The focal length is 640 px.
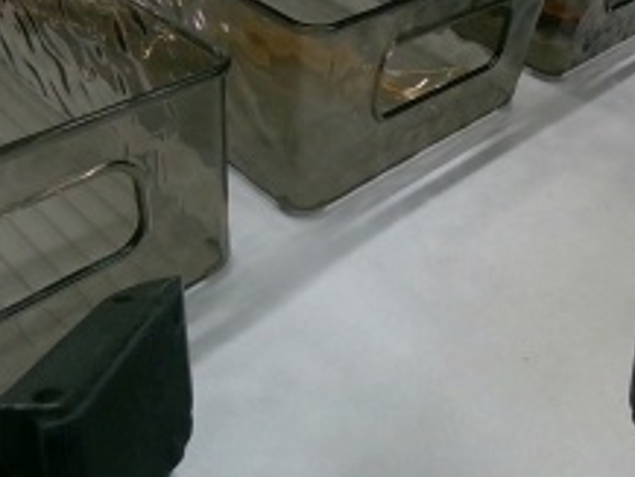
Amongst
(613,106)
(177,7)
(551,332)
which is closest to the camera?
(551,332)

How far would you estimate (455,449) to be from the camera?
7.01 inches

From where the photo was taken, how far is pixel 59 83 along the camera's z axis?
0.877ft

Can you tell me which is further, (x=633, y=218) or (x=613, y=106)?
(x=613, y=106)

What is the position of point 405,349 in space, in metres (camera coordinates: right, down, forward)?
(0.029, 0.036, 0.204)

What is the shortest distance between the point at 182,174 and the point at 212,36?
0.069m

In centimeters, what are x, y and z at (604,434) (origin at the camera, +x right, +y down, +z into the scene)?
(8.7, 5.9, 18.4)

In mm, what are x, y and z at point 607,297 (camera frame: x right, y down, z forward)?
(107, 22, 226)

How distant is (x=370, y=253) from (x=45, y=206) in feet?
0.391

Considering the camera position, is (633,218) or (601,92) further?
(601,92)

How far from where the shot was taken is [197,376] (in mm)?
192

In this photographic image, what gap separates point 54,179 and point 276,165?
98 mm

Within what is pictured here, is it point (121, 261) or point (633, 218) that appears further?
point (633, 218)

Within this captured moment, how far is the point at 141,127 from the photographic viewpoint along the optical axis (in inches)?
6.43

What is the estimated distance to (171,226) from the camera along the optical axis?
192 millimetres

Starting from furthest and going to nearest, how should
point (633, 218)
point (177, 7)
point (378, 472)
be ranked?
point (633, 218), point (177, 7), point (378, 472)

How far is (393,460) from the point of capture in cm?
17.5

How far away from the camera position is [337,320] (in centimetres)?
21.1

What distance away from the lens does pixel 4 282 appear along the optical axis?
21.1 centimetres

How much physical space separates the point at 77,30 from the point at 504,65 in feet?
0.592

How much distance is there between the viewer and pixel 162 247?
19.4cm

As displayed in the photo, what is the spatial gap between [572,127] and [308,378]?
201mm

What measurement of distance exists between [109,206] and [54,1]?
0.076 meters
